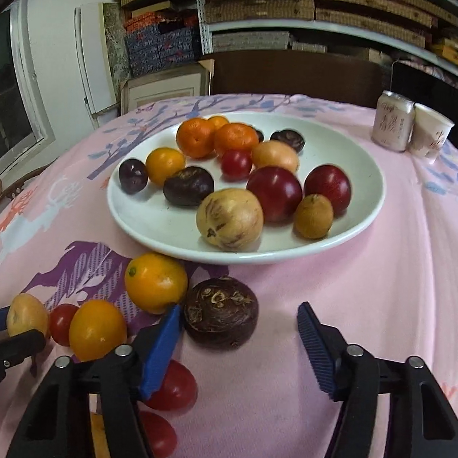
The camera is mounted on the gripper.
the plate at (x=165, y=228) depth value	164 mm
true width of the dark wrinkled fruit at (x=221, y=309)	38 mm
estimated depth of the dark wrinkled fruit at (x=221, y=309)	109 mm
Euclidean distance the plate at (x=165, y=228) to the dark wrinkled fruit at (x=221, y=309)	86 mm
